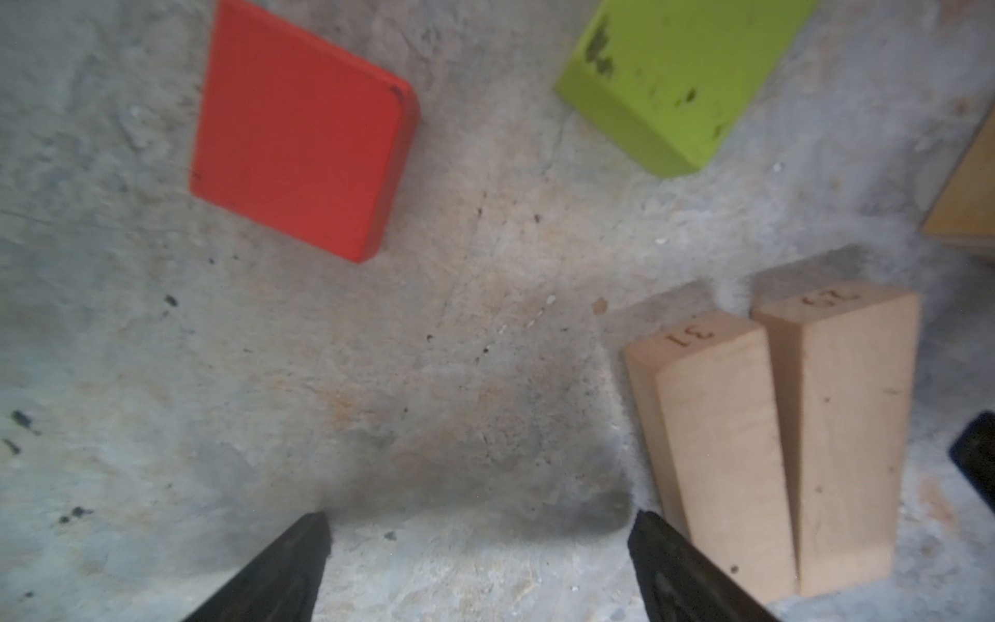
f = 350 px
Q1. Suppose the image is cut in two down the middle and only the right piece is saved. Is the numbered plank seen at (699, 368) in the saved piece?
A1. yes

Q2. Dragging the lime-green brick seen at (671, 63) to the right in the image: away from the centre or toward the centre?
A2. away from the centre

Q3. Which half of a mirrored copy of this photo contains the lime-green brick seen at (671, 63), left or right?
A3. left

